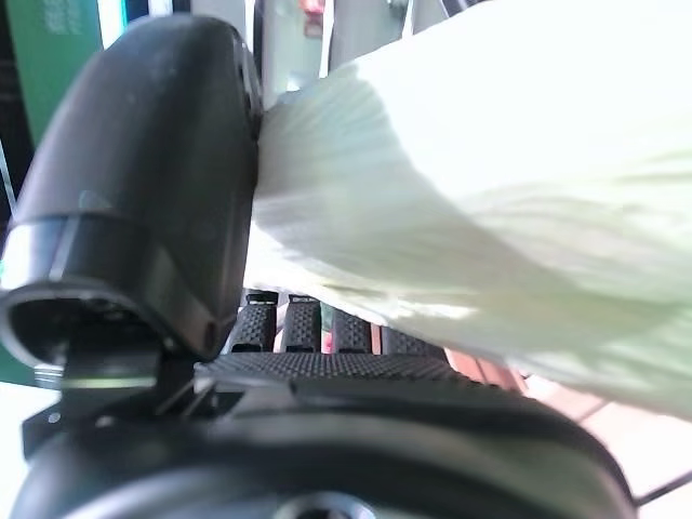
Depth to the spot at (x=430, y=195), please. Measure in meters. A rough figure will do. 0.07
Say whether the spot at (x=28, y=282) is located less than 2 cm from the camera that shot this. no
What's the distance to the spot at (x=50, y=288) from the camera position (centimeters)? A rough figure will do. 4
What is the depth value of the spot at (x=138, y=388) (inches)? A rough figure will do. 2
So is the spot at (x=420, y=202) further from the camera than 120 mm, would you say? no
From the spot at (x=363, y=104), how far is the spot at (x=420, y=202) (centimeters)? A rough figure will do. 3
